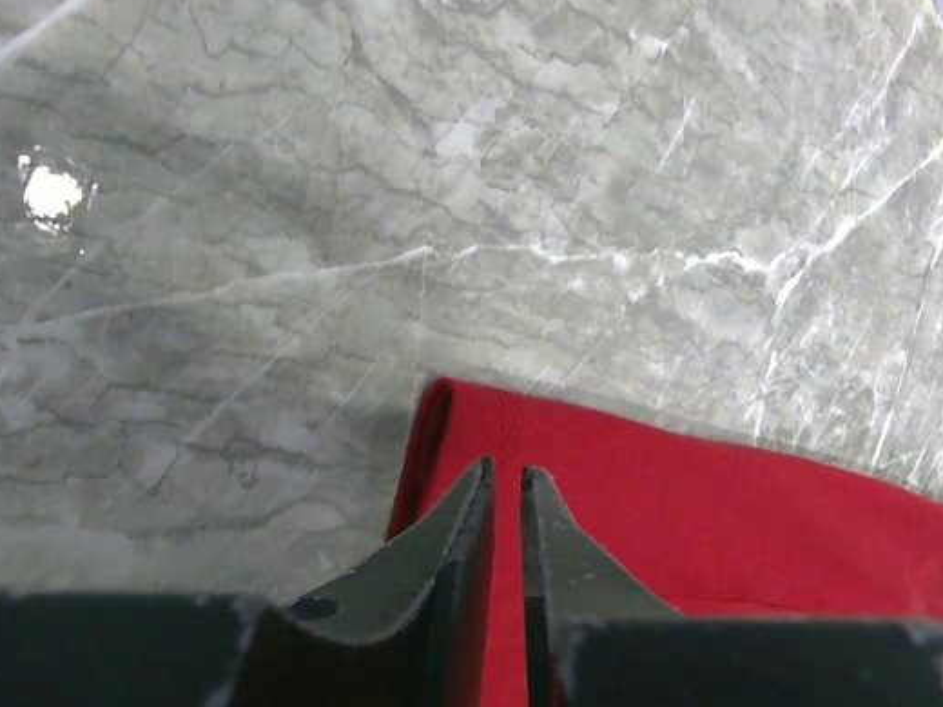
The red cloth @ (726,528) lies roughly 6.9 inches from the fingertips.
